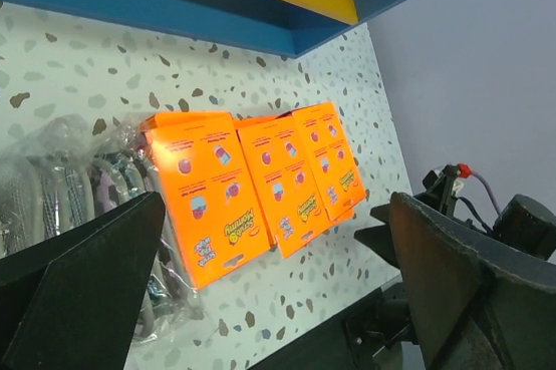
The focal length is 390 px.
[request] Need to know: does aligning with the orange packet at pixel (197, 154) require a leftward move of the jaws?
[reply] Yes.
